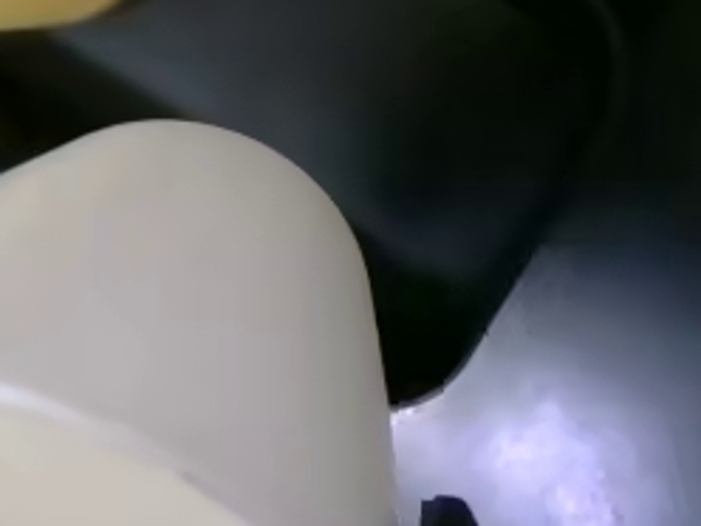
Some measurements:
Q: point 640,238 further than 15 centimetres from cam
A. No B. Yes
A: B. Yes
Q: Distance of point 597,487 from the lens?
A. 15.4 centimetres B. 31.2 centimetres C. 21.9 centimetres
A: C. 21.9 centimetres
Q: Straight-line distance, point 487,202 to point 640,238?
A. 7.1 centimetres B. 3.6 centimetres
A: B. 3.6 centimetres
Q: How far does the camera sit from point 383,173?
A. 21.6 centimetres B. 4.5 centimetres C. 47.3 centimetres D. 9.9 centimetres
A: A. 21.6 centimetres
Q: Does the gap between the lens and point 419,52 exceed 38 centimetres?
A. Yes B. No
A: B. No
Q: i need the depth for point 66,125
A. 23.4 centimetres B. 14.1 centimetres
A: A. 23.4 centimetres
